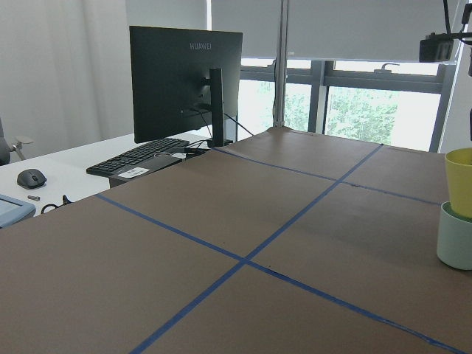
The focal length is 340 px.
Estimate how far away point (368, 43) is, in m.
2.051
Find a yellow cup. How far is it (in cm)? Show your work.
Position in the image: (458, 158)
Endpoints: (458, 149), (458, 214)
Apparent span = 214 − 149 = 65 px
Physical span ≈ 10.0 cm
Depth = focal length × physical span / apparent span = 340 × 10.0 / 65 = 52.3 cm
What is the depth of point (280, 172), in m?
0.879
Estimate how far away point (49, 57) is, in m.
2.353
